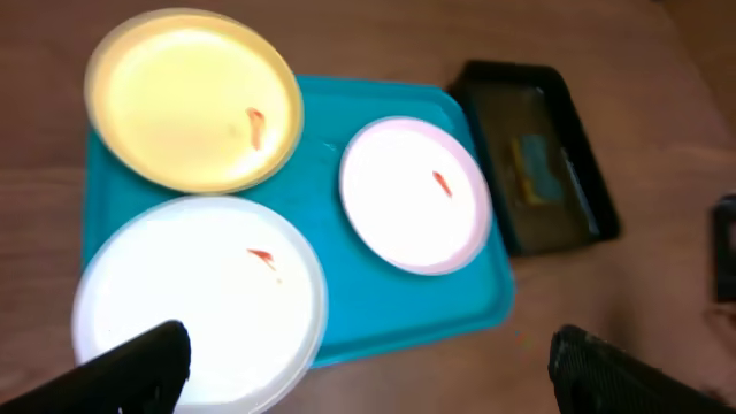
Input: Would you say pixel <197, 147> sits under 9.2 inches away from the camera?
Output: no
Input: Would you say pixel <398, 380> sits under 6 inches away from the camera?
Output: no
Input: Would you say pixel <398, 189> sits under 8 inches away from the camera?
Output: no
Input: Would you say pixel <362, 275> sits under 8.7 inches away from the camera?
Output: no
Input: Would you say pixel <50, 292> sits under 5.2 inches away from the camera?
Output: no
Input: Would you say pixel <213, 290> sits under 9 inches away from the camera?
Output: no
